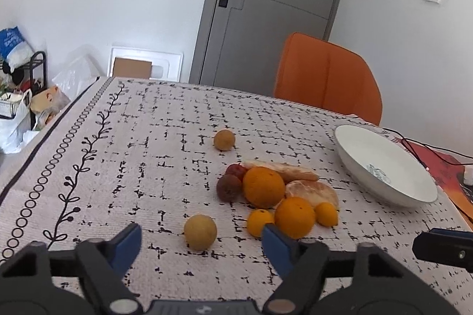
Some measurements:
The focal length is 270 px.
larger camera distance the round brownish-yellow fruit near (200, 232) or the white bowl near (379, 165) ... white bowl
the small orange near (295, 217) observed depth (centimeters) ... 22.1
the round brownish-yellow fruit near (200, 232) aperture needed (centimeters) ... 2.5
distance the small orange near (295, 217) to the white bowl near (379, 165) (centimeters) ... 28.5
